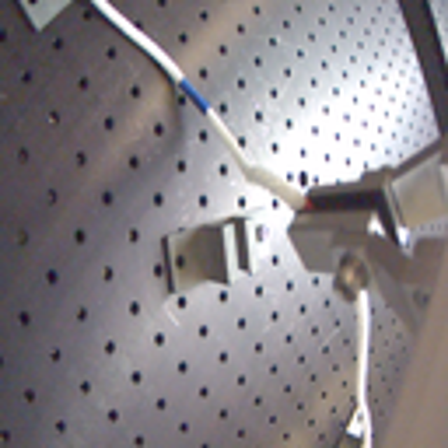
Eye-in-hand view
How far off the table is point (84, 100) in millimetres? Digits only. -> 0
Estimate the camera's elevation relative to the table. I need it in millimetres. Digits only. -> 214
